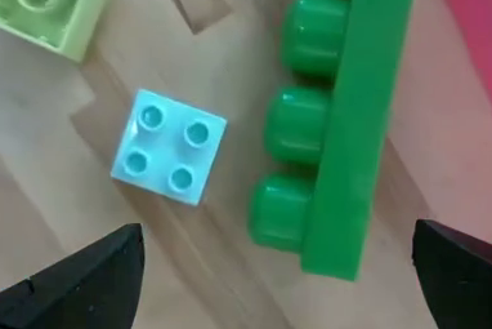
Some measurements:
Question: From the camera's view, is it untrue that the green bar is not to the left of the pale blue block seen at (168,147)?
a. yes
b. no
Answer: b.

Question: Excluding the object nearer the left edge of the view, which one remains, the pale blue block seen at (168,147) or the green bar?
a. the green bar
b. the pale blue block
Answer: a.

